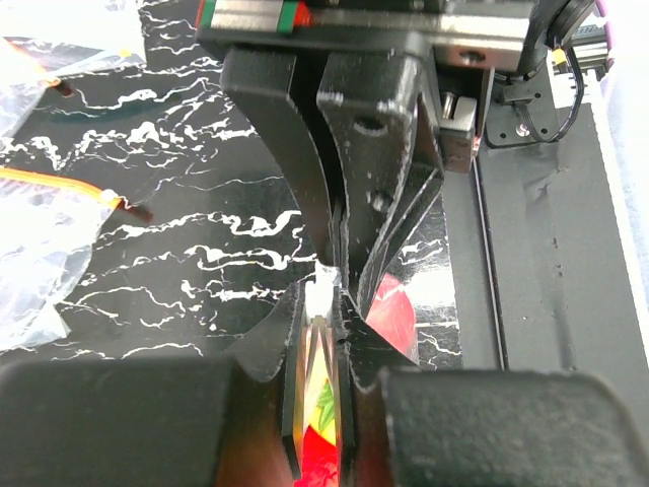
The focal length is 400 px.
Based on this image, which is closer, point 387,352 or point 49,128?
point 387,352

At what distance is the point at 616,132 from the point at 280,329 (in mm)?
450

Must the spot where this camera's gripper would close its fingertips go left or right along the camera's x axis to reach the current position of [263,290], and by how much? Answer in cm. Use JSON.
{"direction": "left", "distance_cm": 6.6}

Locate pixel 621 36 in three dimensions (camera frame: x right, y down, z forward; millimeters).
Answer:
(313, -224, 415)

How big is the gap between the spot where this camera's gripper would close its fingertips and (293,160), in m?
0.054

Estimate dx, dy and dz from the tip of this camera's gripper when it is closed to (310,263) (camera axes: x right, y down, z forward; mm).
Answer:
(-14, -2, 275)

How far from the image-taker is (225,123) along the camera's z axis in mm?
474

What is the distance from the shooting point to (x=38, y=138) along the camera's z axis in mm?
517

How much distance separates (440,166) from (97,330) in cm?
44.8

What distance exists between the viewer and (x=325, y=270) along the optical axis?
0.144 m

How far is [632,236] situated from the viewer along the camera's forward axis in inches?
14.82

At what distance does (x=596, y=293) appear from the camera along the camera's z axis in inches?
14.58

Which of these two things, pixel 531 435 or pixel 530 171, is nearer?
pixel 531 435

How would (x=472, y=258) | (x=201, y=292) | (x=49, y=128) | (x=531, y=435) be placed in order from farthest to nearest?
(x=49, y=128)
(x=201, y=292)
(x=472, y=258)
(x=531, y=435)

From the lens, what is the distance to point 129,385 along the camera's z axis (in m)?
0.032

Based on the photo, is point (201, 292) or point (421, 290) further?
point (201, 292)

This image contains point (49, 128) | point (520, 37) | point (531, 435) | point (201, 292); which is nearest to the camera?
point (531, 435)

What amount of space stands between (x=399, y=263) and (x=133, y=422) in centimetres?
39.0

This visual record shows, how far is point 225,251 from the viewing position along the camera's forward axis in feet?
1.455

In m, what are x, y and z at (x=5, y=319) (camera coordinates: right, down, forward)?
(-0.372, 0.083, 0.454)

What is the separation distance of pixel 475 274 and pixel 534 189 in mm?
106

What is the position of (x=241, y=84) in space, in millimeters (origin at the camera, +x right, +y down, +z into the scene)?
(-21, -40, 97)

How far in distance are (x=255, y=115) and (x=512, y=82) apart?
395mm

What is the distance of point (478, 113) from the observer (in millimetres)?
136

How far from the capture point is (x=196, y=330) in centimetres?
43.2

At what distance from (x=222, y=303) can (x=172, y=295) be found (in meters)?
0.061

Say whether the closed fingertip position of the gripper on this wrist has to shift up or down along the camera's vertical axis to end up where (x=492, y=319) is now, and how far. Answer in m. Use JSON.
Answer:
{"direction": "down", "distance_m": 0.051}
